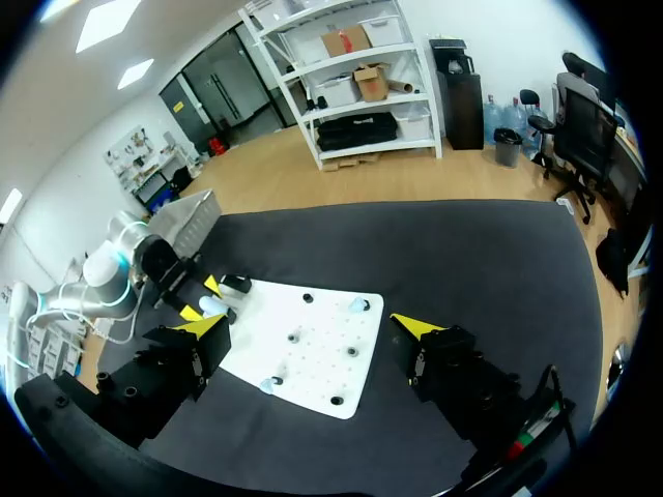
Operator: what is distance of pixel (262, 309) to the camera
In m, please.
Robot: Its depth is about 0.32 m.
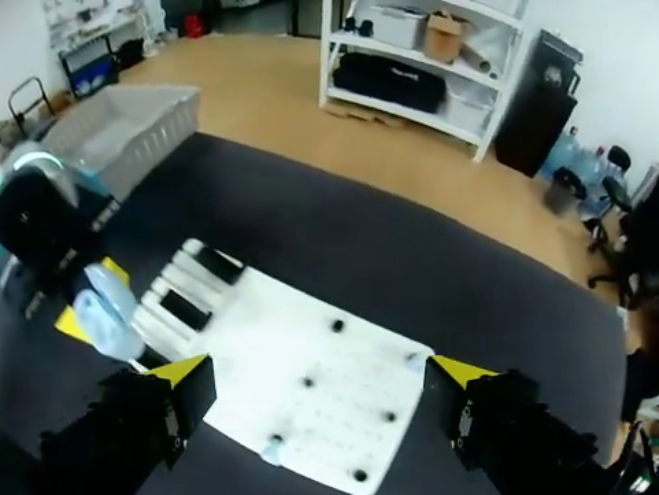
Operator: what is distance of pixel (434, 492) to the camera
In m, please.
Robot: Its depth is about 0.18 m.
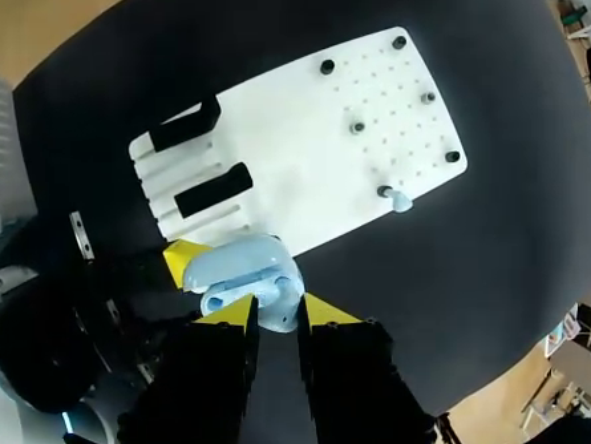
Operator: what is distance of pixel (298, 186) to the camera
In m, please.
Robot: Its depth is about 0.24 m.
